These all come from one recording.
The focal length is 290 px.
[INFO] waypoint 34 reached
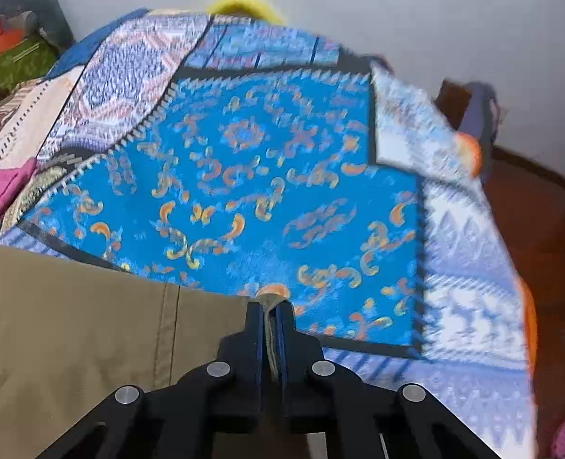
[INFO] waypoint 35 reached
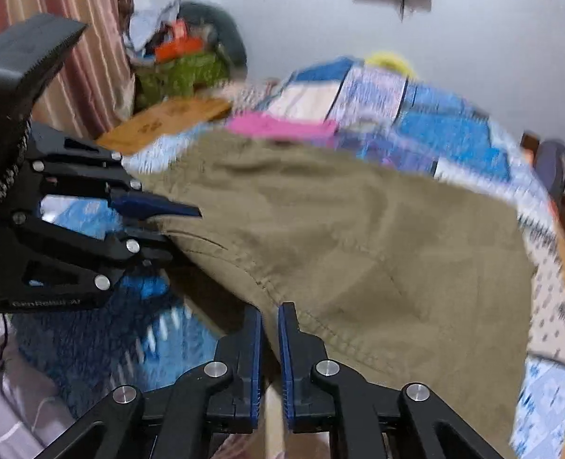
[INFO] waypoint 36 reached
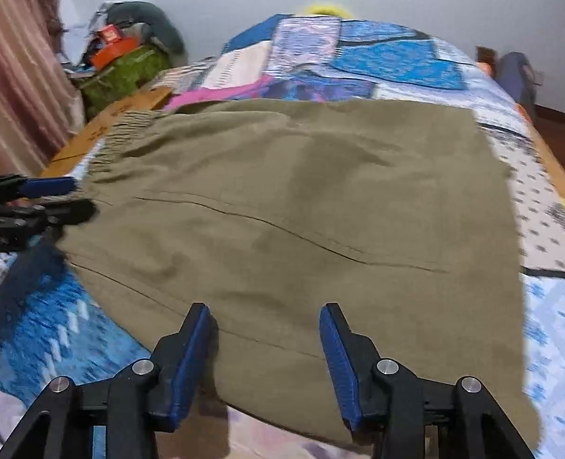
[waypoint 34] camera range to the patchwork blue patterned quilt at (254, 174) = 0.20m.
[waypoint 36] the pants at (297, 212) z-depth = 0.16m.
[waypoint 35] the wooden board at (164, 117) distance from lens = 0.84m.
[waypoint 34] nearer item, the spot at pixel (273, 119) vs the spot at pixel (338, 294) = The spot at pixel (338, 294).
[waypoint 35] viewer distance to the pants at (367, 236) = 0.21m.
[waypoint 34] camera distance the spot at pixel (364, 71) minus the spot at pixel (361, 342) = 0.16m.
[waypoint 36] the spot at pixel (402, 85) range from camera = 0.37m.
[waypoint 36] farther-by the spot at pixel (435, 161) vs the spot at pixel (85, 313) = 0.09m.
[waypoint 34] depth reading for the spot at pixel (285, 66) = 0.32m.
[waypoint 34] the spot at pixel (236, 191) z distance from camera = 0.19m.
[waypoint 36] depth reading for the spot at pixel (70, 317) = 0.13m.
